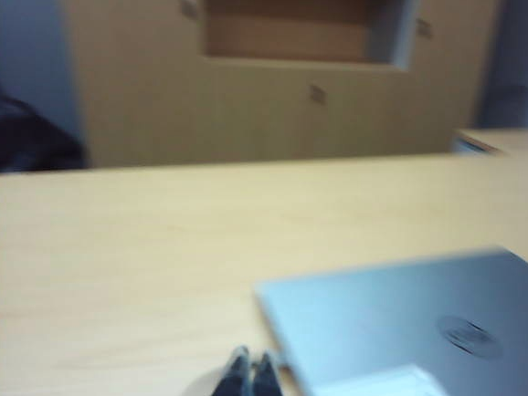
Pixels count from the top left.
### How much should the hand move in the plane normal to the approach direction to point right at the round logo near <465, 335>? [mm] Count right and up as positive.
[+159, -199]

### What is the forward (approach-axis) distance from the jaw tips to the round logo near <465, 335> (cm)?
20.1

